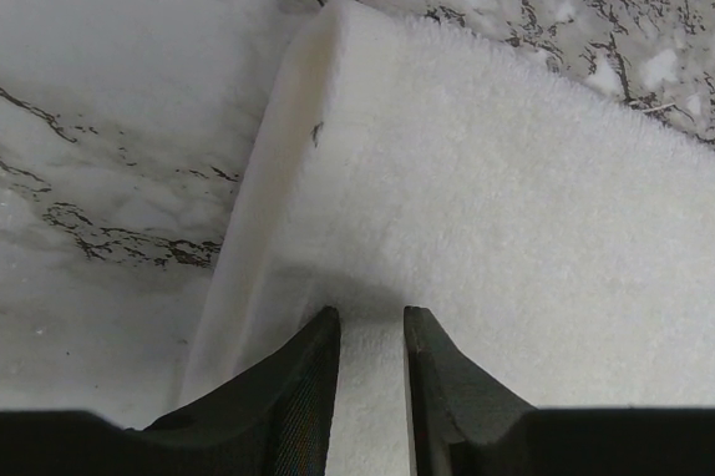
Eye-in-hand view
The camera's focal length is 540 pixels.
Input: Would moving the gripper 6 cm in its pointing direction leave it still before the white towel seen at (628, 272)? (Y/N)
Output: N
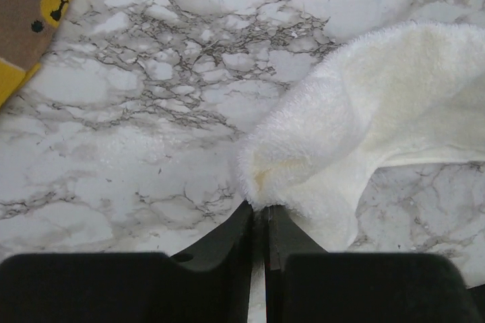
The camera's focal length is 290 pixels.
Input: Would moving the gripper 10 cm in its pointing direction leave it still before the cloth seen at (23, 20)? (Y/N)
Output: Y
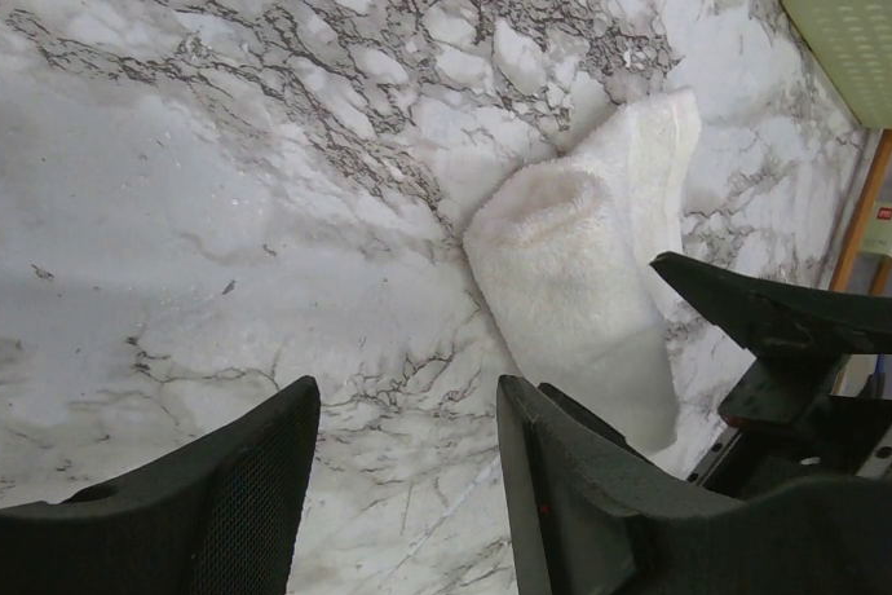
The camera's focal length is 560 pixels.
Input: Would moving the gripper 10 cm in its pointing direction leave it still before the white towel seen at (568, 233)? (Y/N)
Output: N
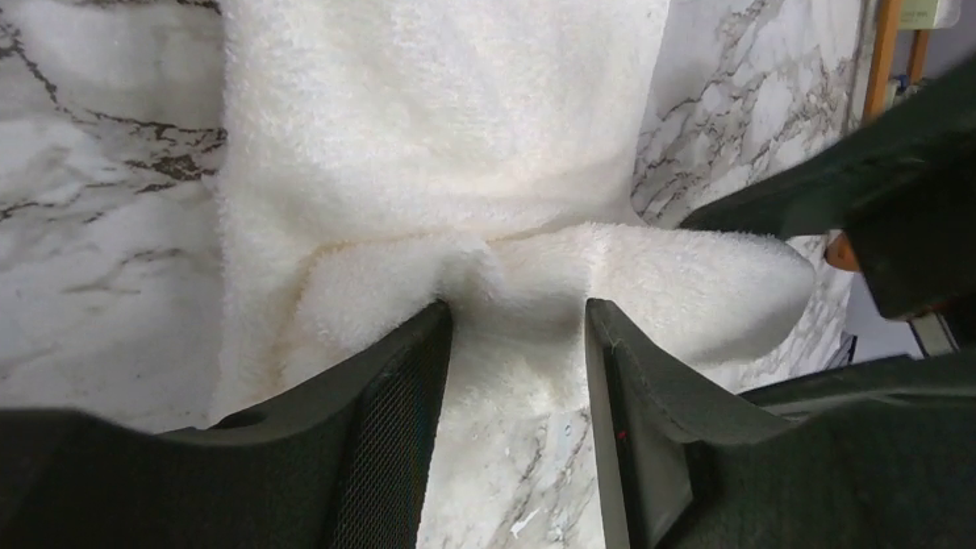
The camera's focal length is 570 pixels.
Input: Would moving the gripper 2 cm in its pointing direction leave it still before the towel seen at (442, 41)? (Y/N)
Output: Y
